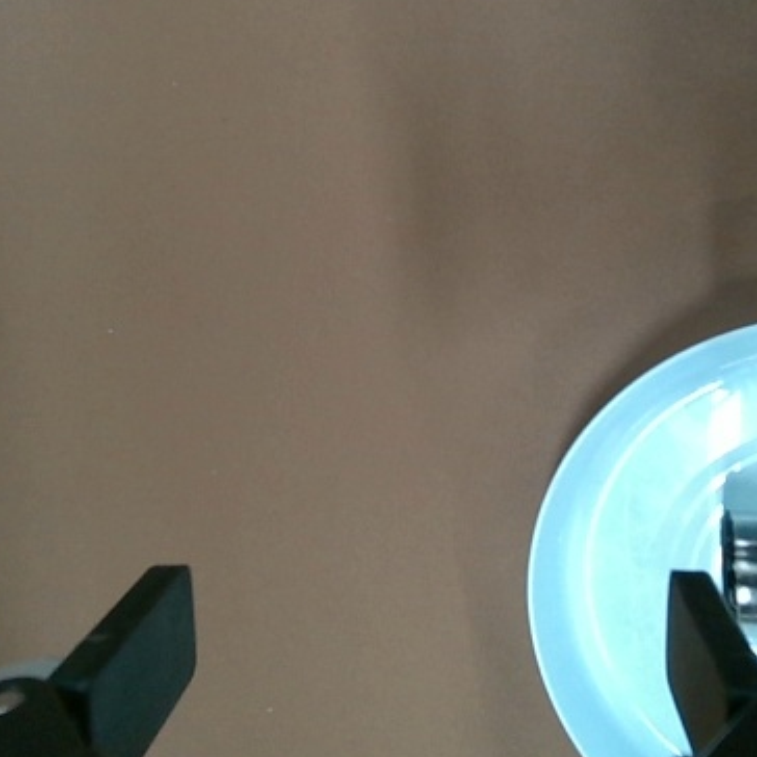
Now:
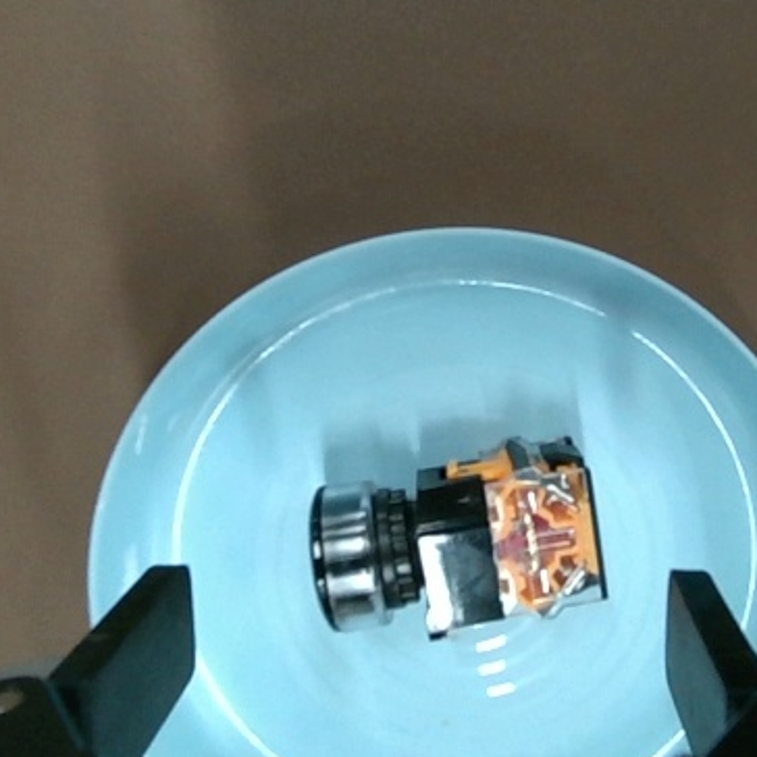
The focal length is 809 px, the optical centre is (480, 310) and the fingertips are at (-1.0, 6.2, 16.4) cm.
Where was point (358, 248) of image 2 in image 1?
out of view
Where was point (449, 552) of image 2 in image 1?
out of view
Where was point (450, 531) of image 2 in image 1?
out of view
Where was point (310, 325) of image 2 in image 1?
[730, 378]
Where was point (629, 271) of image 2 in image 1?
out of view
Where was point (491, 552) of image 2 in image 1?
out of view
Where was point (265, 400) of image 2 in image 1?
[684, 431]
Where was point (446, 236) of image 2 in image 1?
out of view
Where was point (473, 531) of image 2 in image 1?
out of view
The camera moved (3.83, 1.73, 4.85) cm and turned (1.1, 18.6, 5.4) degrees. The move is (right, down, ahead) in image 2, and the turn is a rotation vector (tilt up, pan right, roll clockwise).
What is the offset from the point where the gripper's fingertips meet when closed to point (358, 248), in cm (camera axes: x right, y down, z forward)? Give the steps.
In image 1: out of view, so can't triangulate
Depth: about 18.7 cm
Right of the camera = (x - centre x) * depth / focal length = (358 - 480) * 18.7 / 809 = -2.8 cm
Down from the camera = (y - centre y) * depth / focal length = (248 - 310) * 18.7 / 809 = -1.4 cm
Offset = (right, down, depth) - fingertips = (-2.8, -1.4, 18.7) - (-1.0, 6.2, 16.4) = (-1.8, -7.6, 2.3) cm
If I closed now, would that point be between the fingertips? no
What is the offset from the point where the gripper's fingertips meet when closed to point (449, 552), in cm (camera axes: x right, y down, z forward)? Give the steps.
In image 1: out of view, so can't triangulate
Depth: about 18.5 cm
Right of the camera = (x - centre x) * depth / focal length = (449 - 480) * 18.5 / 809 = -0.7 cm
Down from the camera = (y - centre y) * depth / focal length = (552 - 310) * 18.5 / 809 = 5.5 cm
Offset = (right, down, depth) - fingertips = (-0.7, 5.5, 18.5) - (-1.0, 6.2, 16.4) = (0.3, -0.7, 2.1) cm
If I closed now, would that point be between the fingertips? no
